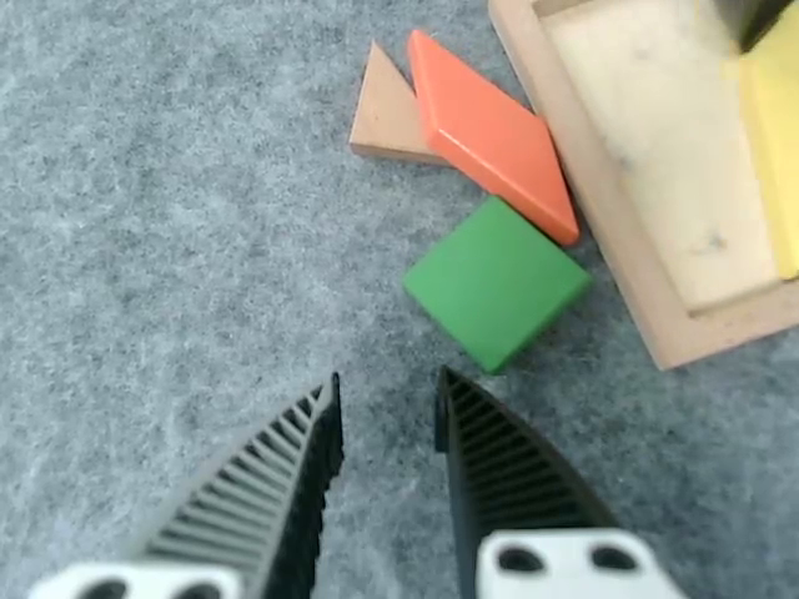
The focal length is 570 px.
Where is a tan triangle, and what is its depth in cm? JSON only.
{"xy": [385, 115], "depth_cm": 15.8}
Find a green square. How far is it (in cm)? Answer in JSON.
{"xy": [498, 282], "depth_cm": 13.6}
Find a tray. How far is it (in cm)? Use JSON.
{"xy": [593, 201], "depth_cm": 14.2}
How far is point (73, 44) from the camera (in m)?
0.188
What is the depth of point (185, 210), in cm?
16.7
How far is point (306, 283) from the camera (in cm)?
15.8
